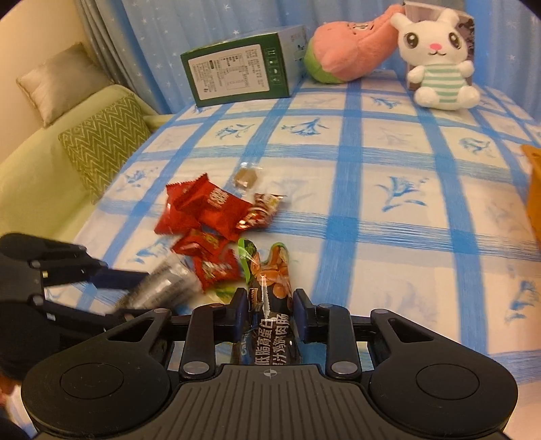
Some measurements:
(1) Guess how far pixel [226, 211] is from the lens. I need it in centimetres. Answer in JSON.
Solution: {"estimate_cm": 22.3}
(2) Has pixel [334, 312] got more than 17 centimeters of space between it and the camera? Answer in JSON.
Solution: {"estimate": false}
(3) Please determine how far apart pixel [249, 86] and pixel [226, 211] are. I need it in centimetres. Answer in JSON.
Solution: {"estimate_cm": 31.5}
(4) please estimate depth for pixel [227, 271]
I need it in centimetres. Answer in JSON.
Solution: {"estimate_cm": 19.3}
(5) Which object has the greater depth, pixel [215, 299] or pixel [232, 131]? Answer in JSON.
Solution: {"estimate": "pixel [232, 131]"}
